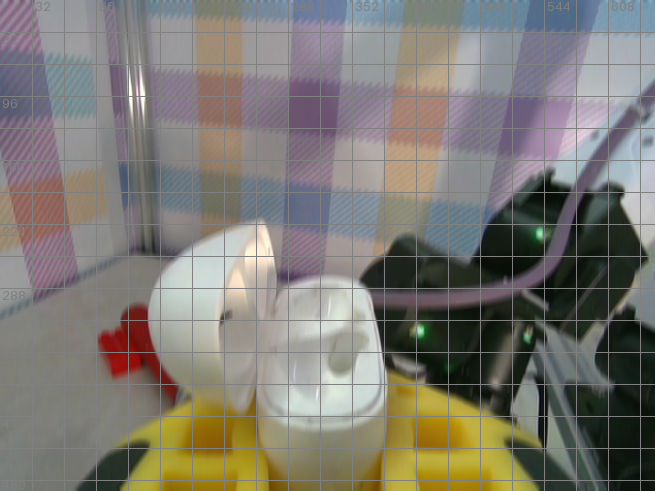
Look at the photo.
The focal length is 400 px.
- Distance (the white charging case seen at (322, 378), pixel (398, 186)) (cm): 66
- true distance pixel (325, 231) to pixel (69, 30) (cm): 52
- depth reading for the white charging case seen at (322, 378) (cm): 6
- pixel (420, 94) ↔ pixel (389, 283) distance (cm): 50
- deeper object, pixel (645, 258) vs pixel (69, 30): pixel (69, 30)
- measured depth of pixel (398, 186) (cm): 69
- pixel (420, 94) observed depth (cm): 63
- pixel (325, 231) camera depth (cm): 75
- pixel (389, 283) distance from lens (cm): 23
